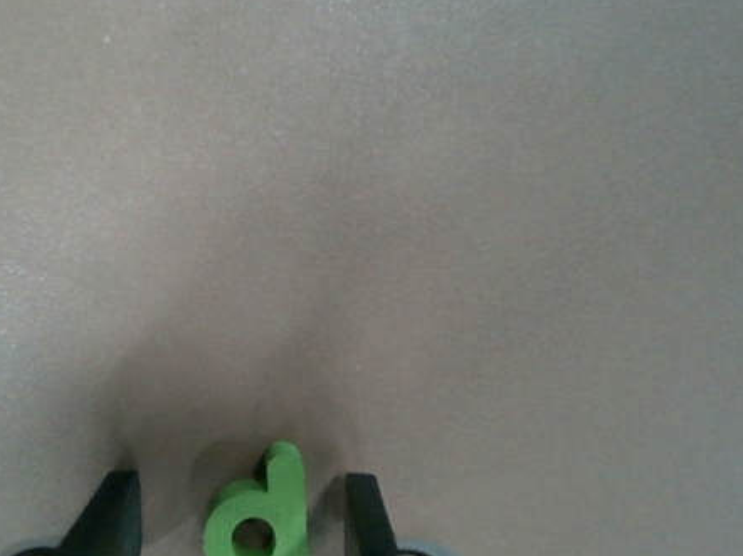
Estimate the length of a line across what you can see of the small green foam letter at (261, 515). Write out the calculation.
Real size ≈ 2.2 cm
Endpoints: (209, 517), (307, 514)
Size in pixels = sqrt((307 - 209)^2 + (517 - 514)^2) = 98 px
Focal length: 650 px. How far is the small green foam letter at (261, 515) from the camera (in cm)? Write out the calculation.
Depth = focal length * real size / size in pixels = 650 * 2.2 / 98 = 14.6 cm
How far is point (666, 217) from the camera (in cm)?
15.5
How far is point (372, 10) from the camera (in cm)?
14.4
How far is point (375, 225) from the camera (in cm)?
15.1
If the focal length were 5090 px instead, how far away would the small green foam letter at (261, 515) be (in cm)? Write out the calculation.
Depth = focal length * real size / size in pixels = 5090 * 2.2 / 98 = 114.3 cm
